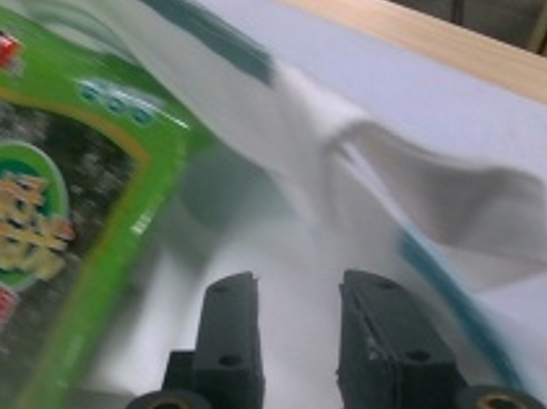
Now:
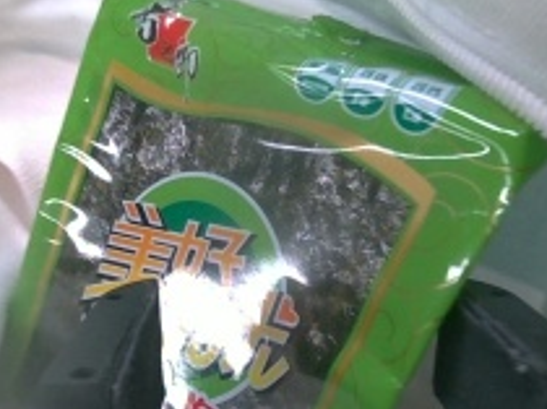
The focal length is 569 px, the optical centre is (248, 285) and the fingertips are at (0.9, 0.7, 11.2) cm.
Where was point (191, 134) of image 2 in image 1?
[14, 116]
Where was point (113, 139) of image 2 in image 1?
out of view
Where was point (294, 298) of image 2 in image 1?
[71, 221]
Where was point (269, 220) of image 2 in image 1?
[60, 172]
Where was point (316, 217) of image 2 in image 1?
[87, 170]
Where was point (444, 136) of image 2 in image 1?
[156, 127]
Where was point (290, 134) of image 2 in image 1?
[74, 120]
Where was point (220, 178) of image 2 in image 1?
[30, 145]
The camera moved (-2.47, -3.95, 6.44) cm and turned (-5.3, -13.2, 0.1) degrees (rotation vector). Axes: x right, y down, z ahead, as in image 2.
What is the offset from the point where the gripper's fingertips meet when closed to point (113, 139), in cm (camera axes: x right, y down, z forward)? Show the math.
Same point in image 1: out of view, so can't triangulate
Estimated depth ≈ 13.3 cm
Right of the camera = (x − centre x) × depth / focal length = (113 − 248) × 13.3 / 569 = -3.2 cm
Down from the camera = (y − centre y) × depth / focal length = (139 − 285) × 13.3 / 569 = -3.4 cm
Offset = (right, down, depth) − fingertips = (-3.2, -3.4, 13.3) − (0.9, 0.7, 11.2) = (-4.1, -4.1, 2.1) cm
Between the fingers? no
